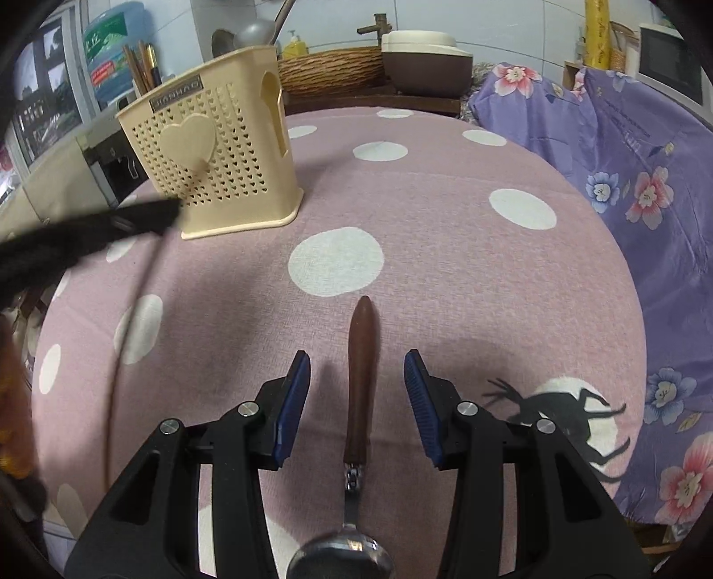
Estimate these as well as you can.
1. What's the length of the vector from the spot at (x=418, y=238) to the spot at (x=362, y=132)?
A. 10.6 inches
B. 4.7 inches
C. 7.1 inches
A.
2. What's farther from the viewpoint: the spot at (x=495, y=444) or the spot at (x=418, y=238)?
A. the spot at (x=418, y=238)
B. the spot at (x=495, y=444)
A.
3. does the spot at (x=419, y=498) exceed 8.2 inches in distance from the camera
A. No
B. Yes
A.
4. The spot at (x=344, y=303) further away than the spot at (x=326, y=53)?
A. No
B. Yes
A.
